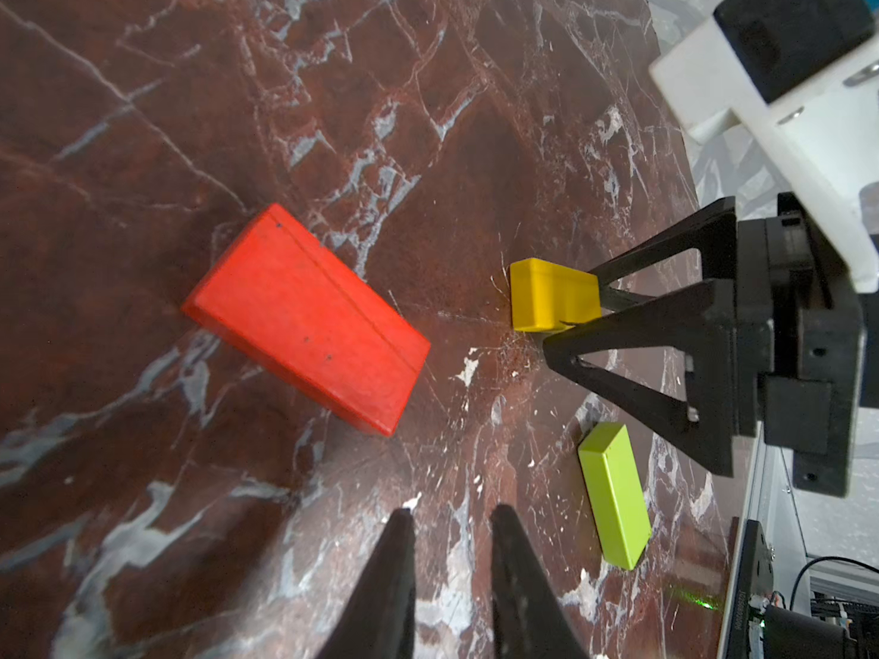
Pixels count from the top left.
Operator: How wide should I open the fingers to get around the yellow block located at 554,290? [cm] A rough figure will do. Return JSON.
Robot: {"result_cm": 3}
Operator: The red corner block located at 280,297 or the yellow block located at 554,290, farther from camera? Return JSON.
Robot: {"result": "yellow block"}
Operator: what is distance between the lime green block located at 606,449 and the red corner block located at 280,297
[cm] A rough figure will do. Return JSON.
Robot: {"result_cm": 17}
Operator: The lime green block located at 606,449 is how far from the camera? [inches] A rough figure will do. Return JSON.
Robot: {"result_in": 8}
